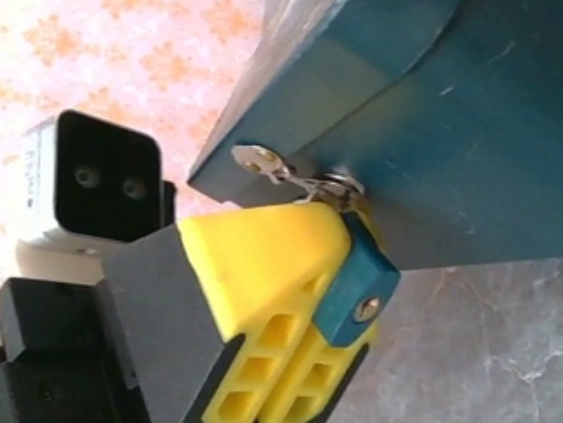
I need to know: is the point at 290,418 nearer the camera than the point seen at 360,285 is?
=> no
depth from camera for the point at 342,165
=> It's about 16.3 cm away.
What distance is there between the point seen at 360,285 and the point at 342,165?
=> Just about 2.8 cm.
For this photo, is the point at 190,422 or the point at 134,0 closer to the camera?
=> The point at 190,422.
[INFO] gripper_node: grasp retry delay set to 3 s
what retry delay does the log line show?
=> The grasp retry delay is set to 3 s.
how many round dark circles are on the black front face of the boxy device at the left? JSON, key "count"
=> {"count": 2}
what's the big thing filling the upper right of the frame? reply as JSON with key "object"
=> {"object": "dark teal box"}
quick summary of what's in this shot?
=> A yellow and black gripper is up against the metal hardware on a dark teal box, with an orange-patterned pink surface at the upper left and a grey marbled surface at the lower right.
